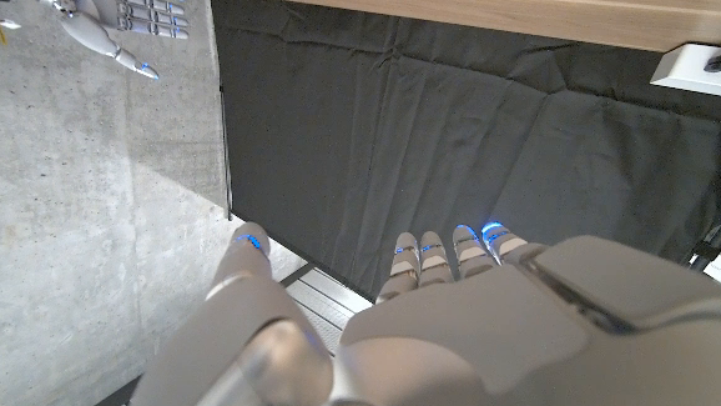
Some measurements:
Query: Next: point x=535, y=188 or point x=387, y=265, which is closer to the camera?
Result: point x=535, y=188
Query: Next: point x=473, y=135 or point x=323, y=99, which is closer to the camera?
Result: point x=473, y=135
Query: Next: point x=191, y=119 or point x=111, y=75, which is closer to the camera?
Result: point x=111, y=75
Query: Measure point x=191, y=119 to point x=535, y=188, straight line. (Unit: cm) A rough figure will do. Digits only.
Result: 120
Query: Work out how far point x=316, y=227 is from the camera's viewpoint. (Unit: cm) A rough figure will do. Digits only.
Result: 110
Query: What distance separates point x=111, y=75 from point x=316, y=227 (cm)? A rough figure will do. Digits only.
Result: 77
